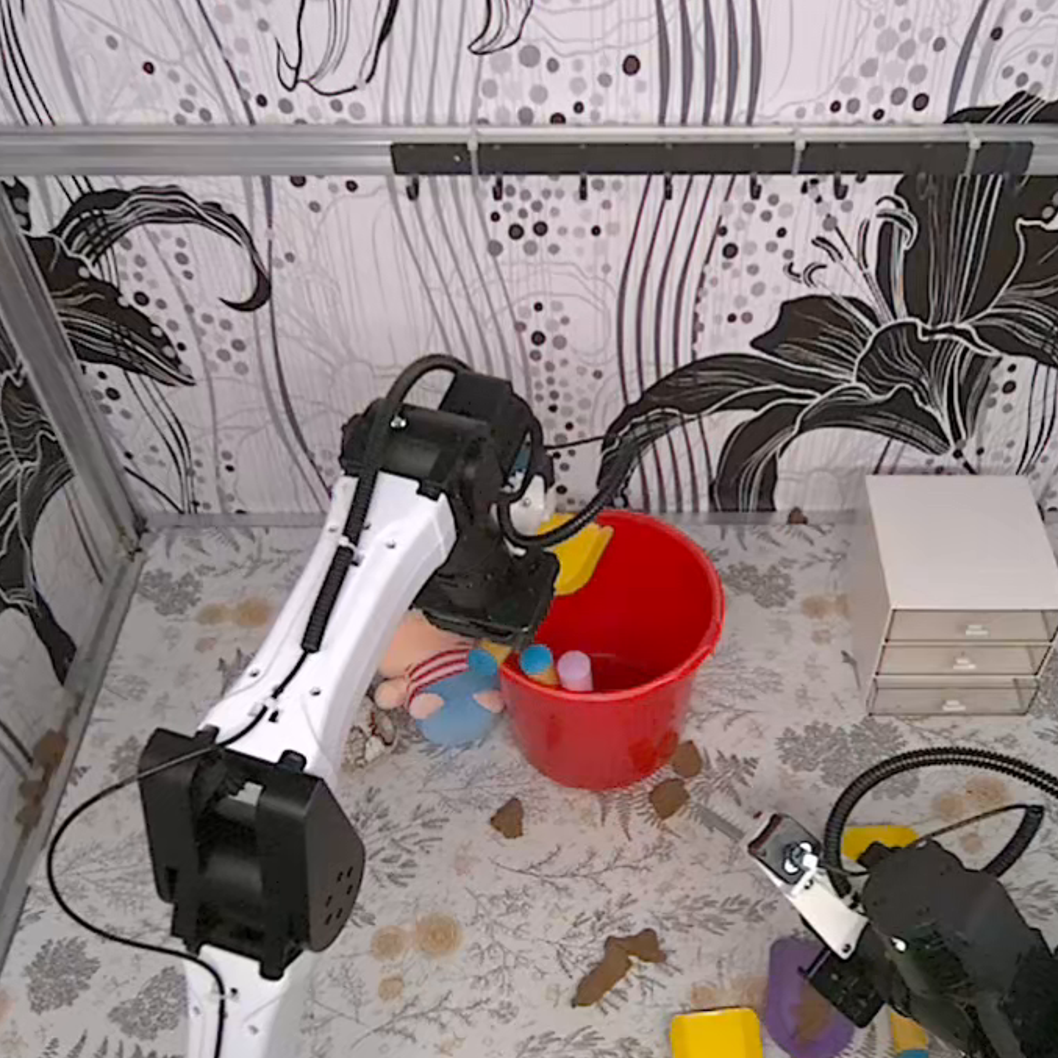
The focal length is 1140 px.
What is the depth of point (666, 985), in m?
0.905
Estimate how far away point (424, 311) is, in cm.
108.2
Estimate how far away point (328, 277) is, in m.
1.049
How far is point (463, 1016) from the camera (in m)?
0.893
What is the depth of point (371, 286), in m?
1.060
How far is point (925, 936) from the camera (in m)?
0.575
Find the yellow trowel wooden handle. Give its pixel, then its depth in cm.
(721, 1055), 86.3 cm
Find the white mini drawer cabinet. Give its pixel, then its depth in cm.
(960, 599), 97.2 cm
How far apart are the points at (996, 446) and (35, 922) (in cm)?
102.6
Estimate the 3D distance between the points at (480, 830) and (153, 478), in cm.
55.7
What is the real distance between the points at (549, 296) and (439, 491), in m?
0.499
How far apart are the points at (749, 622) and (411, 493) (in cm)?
58.0
